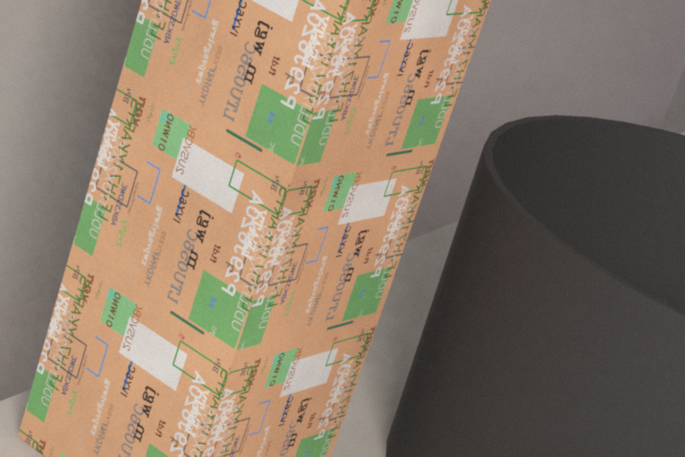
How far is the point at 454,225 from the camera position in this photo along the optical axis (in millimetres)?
931

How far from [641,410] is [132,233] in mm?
160

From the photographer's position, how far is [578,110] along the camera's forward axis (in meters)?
1.273

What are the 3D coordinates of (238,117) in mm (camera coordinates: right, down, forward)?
(-29, -31, 561)

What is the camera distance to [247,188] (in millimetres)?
562

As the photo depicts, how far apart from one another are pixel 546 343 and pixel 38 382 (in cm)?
15.8

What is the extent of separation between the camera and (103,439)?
0.607m

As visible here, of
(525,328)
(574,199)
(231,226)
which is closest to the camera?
(231,226)

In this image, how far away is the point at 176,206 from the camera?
578mm

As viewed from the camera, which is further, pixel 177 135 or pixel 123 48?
pixel 123 48

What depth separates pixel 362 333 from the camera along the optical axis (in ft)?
2.059

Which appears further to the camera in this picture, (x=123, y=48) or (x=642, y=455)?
(x=123, y=48)

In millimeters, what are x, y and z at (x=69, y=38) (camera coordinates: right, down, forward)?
(-101, -70, 736)

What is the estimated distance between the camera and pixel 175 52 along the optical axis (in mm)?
571

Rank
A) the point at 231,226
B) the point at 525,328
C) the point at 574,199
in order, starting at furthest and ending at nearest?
the point at 574,199, the point at 525,328, the point at 231,226

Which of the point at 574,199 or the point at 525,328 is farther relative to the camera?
the point at 574,199

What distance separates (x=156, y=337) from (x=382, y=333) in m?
0.215

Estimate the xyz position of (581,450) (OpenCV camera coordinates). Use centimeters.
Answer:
(7.2, 6.7, 60.3)

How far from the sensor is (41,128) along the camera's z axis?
2.449 ft

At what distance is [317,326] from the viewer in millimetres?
603

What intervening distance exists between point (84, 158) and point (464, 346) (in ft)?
0.691

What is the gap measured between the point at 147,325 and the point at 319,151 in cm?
7.9

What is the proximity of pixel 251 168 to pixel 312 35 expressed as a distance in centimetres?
4.4
